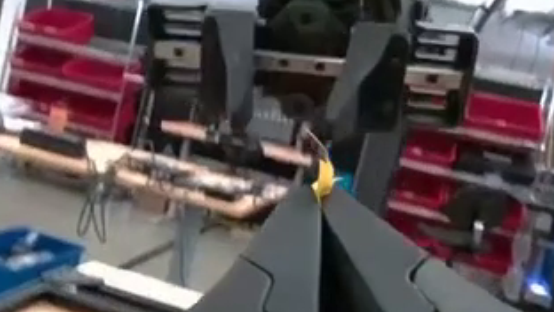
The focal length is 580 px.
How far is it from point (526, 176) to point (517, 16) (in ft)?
4.489

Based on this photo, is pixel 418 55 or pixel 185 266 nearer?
pixel 418 55

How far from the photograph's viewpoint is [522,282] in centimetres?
400.7

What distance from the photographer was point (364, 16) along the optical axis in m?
0.319

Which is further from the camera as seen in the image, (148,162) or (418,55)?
(148,162)

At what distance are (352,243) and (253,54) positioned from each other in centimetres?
21.4

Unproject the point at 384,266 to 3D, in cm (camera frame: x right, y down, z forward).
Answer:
(1.3, 1.4, 7.3)

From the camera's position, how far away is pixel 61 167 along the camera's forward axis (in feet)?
6.982

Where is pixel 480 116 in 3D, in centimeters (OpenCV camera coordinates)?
(152.9, -30.5, 434.1)

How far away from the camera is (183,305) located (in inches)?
30.82

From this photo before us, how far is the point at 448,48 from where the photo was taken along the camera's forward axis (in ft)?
1.013

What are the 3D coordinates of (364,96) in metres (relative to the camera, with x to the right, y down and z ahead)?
(0.044, -0.030, 0.288)

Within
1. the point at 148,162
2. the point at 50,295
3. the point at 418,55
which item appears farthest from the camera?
the point at 148,162

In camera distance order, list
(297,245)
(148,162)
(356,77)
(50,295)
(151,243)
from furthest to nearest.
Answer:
1. (151,243)
2. (148,162)
3. (50,295)
4. (356,77)
5. (297,245)

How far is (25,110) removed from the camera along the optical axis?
2.842 meters

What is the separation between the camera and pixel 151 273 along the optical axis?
324.2 cm

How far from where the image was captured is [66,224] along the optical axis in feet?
11.921

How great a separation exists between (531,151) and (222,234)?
2.320 metres

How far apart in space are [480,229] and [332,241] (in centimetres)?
392.6

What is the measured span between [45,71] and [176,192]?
3.435 m

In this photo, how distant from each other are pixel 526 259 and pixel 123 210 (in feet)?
9.542

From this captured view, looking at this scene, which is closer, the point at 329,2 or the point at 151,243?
the point at 329,2

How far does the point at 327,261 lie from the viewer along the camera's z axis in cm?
8.7
